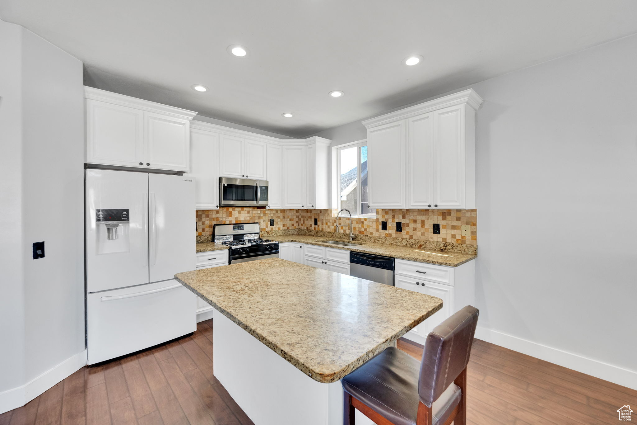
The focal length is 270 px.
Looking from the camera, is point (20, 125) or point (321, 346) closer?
point (321, 346)

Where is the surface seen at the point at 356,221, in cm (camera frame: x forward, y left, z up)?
(396, -56, -14)

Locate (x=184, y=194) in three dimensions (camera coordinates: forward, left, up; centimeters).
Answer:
(278, 139, 19)

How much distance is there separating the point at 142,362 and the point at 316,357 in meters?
2.36

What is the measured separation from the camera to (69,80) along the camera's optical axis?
7.23ft

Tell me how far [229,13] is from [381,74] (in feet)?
4.64

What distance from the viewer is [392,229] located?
3502 millimetres

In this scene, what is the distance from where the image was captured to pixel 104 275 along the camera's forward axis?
233cm

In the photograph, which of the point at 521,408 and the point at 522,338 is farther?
the point at 522,338

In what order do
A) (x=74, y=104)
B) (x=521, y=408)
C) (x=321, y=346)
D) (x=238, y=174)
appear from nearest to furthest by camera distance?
(x=321, y=346), (x=521, y=408), (x=74, y=104), (x=238, y=174)

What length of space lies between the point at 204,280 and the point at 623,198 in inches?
123

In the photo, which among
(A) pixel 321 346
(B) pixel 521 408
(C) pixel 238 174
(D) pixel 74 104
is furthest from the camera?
(C) pixel 238 174

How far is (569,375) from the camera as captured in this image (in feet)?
7.09

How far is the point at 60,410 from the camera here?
5.96 feet

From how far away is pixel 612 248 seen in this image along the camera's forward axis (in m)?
2.09

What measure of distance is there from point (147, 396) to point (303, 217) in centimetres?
323

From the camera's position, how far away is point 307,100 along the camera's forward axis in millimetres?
3152

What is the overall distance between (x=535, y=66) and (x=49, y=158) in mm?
4125

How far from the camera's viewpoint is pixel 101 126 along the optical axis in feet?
8.11

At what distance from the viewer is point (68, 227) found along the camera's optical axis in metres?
2.21

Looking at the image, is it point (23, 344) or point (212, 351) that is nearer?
point (23, 344)

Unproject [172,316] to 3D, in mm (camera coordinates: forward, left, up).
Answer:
(2725, 1485, -1060)

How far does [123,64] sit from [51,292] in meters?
1.97
